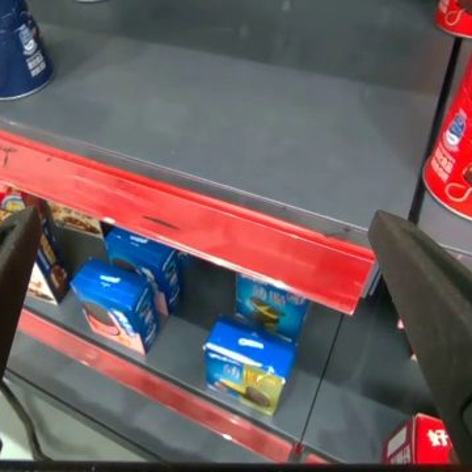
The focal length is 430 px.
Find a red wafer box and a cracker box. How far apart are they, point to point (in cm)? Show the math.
Red wafer box: pixel (420, 441), depth ≈ 43.3 cm
Cracker box: pixel (251, 355), depth ≈ 49.8 cm
Difference across the image ≈ 17.6 cm
Depth difference = 49.8 - 43.3 = 6.5 cm
Distance = sqrt(difference across the image^2 + depth difference^2) = sqrt(17.6^2 + 6.5^2) = 18.8 cm
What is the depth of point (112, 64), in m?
0.362
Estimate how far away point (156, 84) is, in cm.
33.6
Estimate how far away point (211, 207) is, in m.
0.263
